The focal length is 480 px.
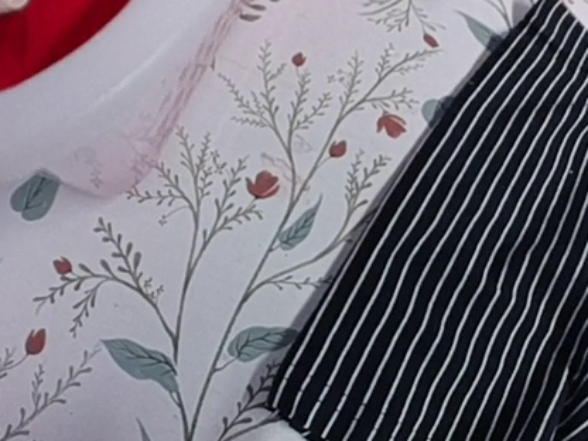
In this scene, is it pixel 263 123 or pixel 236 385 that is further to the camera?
pixel 263 123

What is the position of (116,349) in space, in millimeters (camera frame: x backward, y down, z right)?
(-147, 41, -59)

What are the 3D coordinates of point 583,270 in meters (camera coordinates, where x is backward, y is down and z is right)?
(-0.157, 0.018, 0.108)

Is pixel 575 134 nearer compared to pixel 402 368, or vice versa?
pixel 402 368

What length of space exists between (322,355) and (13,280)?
0.112 m

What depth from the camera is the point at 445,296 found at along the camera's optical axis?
0.157 meters

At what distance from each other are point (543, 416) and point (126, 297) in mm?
145

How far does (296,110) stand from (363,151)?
3.1 centimetres

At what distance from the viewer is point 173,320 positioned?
0.152 metres

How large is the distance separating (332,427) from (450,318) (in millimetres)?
54

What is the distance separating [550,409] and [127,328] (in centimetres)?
14.4

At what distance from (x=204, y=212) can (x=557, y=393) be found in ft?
0.451

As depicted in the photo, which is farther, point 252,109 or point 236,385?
point 252,109

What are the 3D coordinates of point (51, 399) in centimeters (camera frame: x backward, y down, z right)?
(-14.0, 5.8, -8.2)

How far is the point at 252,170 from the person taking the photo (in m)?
0.172

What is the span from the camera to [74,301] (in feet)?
0.498

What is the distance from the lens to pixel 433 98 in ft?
0.619

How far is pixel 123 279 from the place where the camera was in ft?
0.510

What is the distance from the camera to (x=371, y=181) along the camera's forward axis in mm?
173

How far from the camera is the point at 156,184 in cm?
16.8

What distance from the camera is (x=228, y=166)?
0.565 ft
